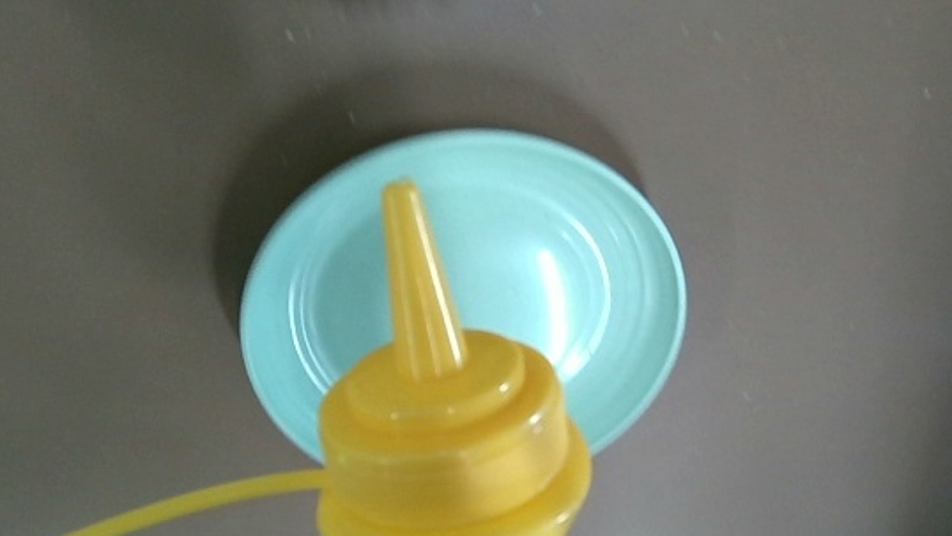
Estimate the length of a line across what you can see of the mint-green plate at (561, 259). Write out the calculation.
Real span ~ 19.0 cm
Edge pixels: (244, 299), (684, 287)
Apparent span = sqrt((684 - 244)**2 + (299 - 287)**2) = 440 px
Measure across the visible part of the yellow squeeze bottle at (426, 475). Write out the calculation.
Real span ~ 3.7 cm
Edge pixels: (323, 445), (572, 518)
Apparent span = sqrt((572 - 323)**2 + (518 - 445)**2) = 259 px
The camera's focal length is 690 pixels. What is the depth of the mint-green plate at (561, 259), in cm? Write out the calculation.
Distance = focal length * real span / apparent span = 690 * 19.0 / 440 = 29.8 cm
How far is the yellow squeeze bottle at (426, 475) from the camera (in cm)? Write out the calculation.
Distance = focal length * real span / apparent span = 690 * 3.7 / 259 = 9.9 cm
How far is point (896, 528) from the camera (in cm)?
54.4
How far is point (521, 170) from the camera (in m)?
0.28
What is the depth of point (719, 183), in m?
0.32
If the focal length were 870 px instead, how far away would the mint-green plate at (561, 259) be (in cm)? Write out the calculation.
Distance = focal length * real span / apparent span = 870 * 19.0 / 440 = 37.6 cm
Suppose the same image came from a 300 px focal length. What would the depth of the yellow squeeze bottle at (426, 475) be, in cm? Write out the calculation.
Distance = focal length * real span / apparent span = 300 * 3.7 / 259 = 4.3 cm
